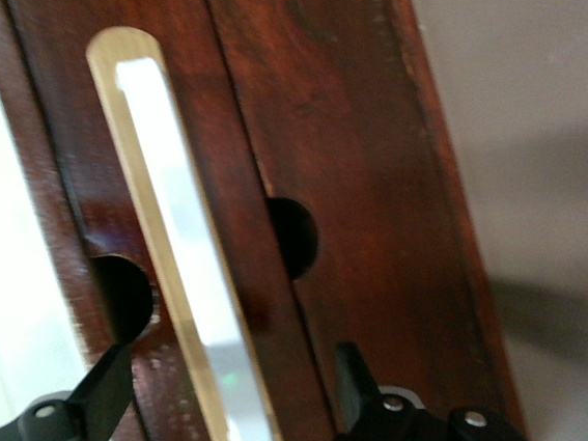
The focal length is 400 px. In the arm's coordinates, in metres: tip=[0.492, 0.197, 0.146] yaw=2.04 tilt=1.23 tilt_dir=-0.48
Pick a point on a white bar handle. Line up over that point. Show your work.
White bar handle: at (178, 264)
Where the gripper would land: (499, 225)
Offset right in the image: about -0.016 m
Offset up in the image: about 0.033 m, ignoring height (the point only appears below the landing spot because of the viewpoint)
Image right, in the arm's axes = (cos(yaw), sin(yaw)) = (cos(2.04), sin(2.04)) = (-0.452, 0.892)
Image up, in the arm's axes = (-sin(yaw), cos(yaw)) = (-0.892, -0.452)
Move = offset right * image right + offset up * image up = -0.016 * (-0.452, 0.892) + 0.033 * (-0.892, -0.452) = (-0.022, -0.029) m
Goal = tip + move = (0.492, 0.197) + (-0.022, -0.029) = (0.470, 0.168) m
Distance to move = sqrt((-0.022)^2 + (-0.029)^2) = 0.036 m
Lined up already (within 0.02 m)? 0.036 >= 0.02, so no
